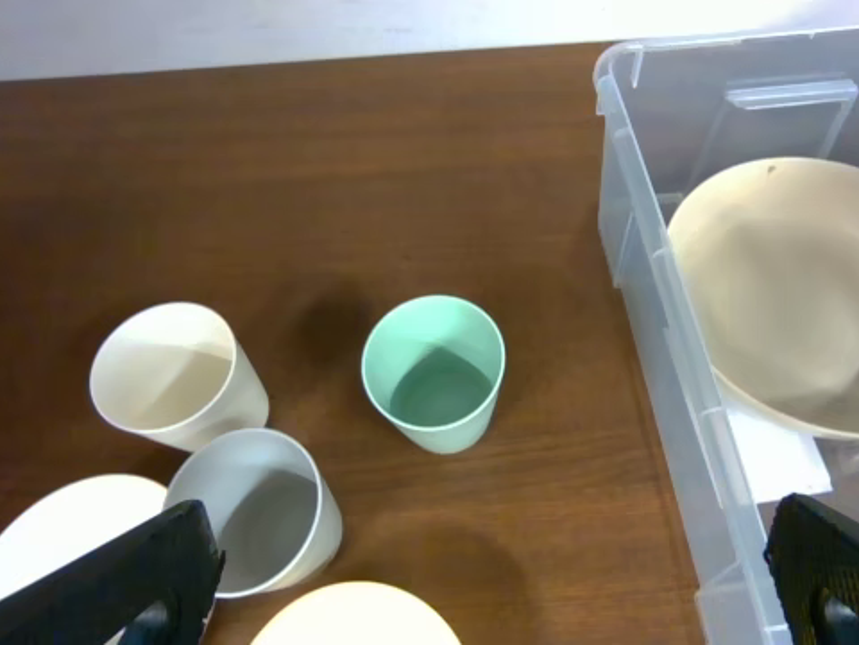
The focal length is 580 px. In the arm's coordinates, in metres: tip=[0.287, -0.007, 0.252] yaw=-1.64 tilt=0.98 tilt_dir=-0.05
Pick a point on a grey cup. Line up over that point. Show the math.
Grey cup: at (256, 511)
Spot straight below the gripper: (504, 621)
Error right in the picture ≈ -0.148 m
Error up in the picture ≈ 0.056 m
Picture right, in the arm's axes = (cos(yaw), sin(yaw)) = (cos(-1.64), sin(-1.64)) = (-0.069, -0.998)
Picture up, in the arm's axes = (-sin(yaw), cos(yaw)) = (0.998, -0.069)
Move = error right × picture right + error up × picture up = -0.148 × (-0.069, -0.998) + 0.056 × (0.998, -0.069) = (0.066, 0.144) m
New position = tip + move = (0.287, -0.007) + (0.066, 0.144) = (0.353, 0.137) m
Distance to move = √(0.066² + 0.144²) = 0.158 m
Already lined up (within 0.02 m)? 0.158 ≥ 0.02, so no
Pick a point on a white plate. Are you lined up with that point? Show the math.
White plate: at (33, 556)
Spot straight below the gripper: (504, 621)
Error right in the picture ≈ -0.259 m
Error up in the picture ≈ 0.026 m
Picture right, in the arm's axes = (cos(yaw), sin(yaw)) = (cos(-1.64), sin(-1.64)) = (-0.069, -0.998)
Picture up, in the arm's axes = (-sin(yaw), cos(yaw)) = (0.998, -0.069)
Move = error right × picture right + error up × picture up = -0.259 × (-0.069, -0.998) + 0.026 × (0.998, -0.069) = (0.044, 0.257) m
New position = tip + move = (0.287, -0.007) + (0.044, 0.257) = (0.331, 0.250) m
Distance to move = √(0.044² + 0.257²) = 0.261 m
Lined up (within 0.02 m)? 0.261 ≥ 0.02, so no
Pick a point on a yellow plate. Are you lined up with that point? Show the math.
Yellow plate: at (355, 617)
Spot straight below the gripper: (504, 621)
Error right in the picture ≈ -0.079 m
Error up in the picture ≈ 0.000 m
Picture right, in the arm's axes = (cos(yaw), sin(yaw)) = (cos(-1.64), sin(-1.64)) = (-0.069, -0.998)
Picture up, in the arm's axes = (-sin(yaw), cos(yaw)) = (0.998, -0.069)
Move = error right × picture right + error up × picture up = -0.079 × (-0.069, -0.998) + 0.000 × (0.998, -0.069) = (0.005, 0.079) m
New position = tip + move = (0.287, -0.007) + (0.005, 0.079) = (0.292, 0.072) m
Distance to move = √(0.005² + 0.079²) = 0.079 m
Lined up (within 0.02 m)? 0.079 ≥ 0.02, so no
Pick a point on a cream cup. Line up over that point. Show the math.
Cream cup: at (176, 373)
Spot straight below the gripper: (504, 621)
Error right in the picture ≈ -0.206 m
Error up in the picture ≈ 0.133 m
Picture right, in the arm's axes = (cos(yaw), sin(yaw)) = (cos(-1.64), sin(-1.64)) = (-0.069, -0.998)
Picture up, in the arm's axes = (-sin(yaw), cos(yaw)) = (0.998, -0.069)
Move = error right × picture right + error up × picture up = -0.206 × (-0.069, -0.998) + 0.133 × (0.998, -0.069) = (0.147, 0.196) m
New position = tip + move = (0.287, -0.007) + (0.147, 0.196) = (0.434, 0.189) m
Distance to move = √(0.147² + 0.196²) = 0.245 m
Already lined up (within 0.02 m)? 0.245 ≥ 0.02, so no
